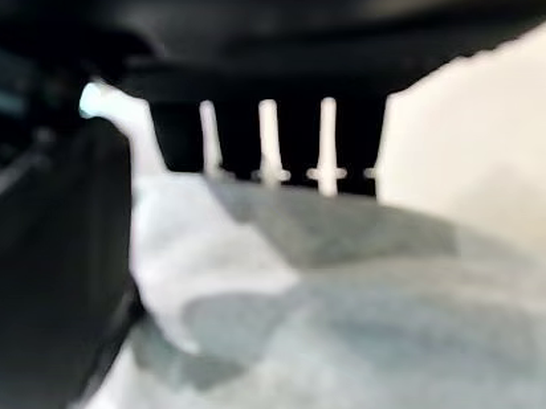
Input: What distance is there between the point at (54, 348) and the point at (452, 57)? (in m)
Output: approx. 0.084 metres
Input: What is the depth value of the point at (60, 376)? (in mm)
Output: approx. 76 millimetres
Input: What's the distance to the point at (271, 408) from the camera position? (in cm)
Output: approx. 9.9 centimetres
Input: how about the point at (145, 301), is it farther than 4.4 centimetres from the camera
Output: yes
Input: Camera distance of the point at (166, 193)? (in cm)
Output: approx. 12.4 centimetres
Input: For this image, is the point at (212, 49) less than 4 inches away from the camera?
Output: yes
